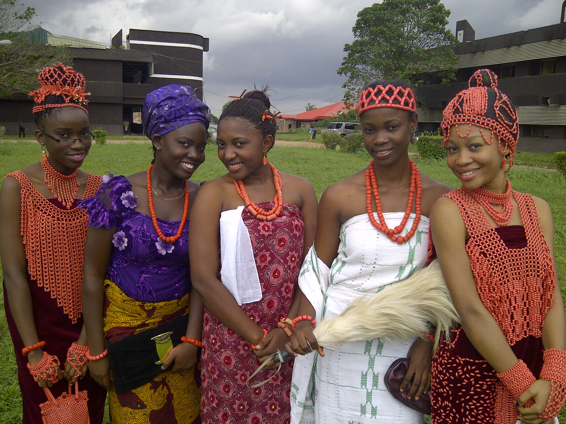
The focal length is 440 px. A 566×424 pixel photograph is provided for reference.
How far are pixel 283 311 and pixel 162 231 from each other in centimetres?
73

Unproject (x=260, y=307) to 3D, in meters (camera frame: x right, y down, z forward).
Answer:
(-0.11, 0.47, 2.16)

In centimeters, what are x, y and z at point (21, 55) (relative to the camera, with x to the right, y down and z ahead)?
(-1122, -671, 1881)

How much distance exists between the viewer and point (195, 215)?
2.08m

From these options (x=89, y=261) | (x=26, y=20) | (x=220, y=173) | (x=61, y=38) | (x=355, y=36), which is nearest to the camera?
(x=89, y=261)

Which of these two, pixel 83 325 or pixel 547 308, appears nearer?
pixel 547 308

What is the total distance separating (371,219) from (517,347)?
792 millimetres

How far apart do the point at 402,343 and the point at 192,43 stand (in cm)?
4330

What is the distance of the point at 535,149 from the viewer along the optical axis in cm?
2127

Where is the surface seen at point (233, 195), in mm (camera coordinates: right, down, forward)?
(-243, -84, 2170)

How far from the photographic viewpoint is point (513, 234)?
1799mm

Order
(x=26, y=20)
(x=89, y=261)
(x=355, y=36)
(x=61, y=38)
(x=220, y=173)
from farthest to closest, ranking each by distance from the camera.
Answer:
(x=61, y=38)
(x=355, y=36)
(x=26, y=20)
(x=220, y=173)
(x=89, y=261)

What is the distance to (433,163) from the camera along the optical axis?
14531 mm

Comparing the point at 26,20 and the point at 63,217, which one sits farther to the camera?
the point at 26,20

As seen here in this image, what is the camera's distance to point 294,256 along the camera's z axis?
87.1 inches

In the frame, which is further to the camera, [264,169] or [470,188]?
[264,169]

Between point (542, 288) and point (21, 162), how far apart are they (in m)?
14.8

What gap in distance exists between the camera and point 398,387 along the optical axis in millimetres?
1988

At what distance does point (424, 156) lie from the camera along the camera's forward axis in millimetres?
15984

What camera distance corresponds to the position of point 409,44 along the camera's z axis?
961 inches

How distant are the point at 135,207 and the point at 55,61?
21743 mm

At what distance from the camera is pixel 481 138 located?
1.76m

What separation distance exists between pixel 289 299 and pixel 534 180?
32.0 ft
